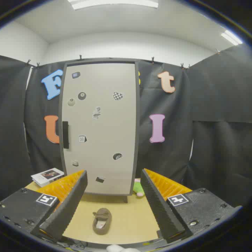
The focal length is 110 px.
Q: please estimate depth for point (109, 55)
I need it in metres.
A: Roughly 1.05 m.
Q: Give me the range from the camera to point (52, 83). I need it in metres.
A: That's 0.93 m.
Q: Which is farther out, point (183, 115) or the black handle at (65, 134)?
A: Point (183, 115), by depth.
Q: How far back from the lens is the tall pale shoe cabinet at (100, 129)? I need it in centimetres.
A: 52 cm, roughly.
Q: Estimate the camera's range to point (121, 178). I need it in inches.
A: The camera is 22 in from point (121, 178).
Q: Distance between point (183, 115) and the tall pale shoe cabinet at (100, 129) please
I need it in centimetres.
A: 97 cm
